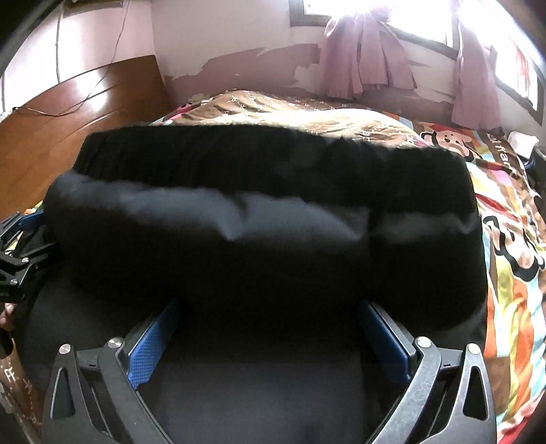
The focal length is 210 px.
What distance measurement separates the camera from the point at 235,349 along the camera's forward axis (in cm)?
9.7

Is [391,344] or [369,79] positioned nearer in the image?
[391,344]

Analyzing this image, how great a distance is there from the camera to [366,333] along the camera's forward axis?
0.318ft

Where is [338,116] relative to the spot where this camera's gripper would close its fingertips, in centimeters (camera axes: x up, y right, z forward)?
(33.1, 16.4, 29.9)

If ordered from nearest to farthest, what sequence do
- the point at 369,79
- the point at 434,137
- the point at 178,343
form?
the point at 178,343, the point at 434,137, the point at 369,79

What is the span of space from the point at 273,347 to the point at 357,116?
0.51 meters

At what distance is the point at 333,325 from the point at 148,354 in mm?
97

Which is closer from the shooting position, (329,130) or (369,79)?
(329,130)

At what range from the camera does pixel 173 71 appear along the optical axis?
951 millimetres

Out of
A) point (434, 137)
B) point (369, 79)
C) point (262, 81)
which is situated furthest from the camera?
point (262, 81)

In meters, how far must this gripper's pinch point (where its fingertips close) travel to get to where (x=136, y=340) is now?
0.08

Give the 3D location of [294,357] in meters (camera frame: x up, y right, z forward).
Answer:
(-0.061, 0.013, 0.094)

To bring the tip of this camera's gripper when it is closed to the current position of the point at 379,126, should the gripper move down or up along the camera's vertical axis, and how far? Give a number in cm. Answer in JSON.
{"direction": "up", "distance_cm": 28.3}

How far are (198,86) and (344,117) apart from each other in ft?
3.63

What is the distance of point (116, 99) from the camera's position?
713 millimetres

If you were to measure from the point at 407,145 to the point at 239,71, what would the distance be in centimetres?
106.2

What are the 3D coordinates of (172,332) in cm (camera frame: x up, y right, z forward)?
(-5.2, -5.3, 9.8)

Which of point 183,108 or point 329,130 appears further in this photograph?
point 183,108

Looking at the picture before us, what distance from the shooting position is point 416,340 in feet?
0.21

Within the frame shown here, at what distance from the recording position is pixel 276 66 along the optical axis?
0.85 metres

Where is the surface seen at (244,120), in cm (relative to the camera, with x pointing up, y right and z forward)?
(30.9, -6.6, 48.9)

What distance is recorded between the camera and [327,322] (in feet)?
0.36

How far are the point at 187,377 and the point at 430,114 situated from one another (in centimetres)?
129.2

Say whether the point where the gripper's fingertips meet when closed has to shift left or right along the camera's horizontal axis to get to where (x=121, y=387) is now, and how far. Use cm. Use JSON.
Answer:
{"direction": "left", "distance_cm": 4.6}

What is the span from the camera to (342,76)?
0.72 metres

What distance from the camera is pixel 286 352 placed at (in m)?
0.10

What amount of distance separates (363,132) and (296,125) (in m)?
0.16
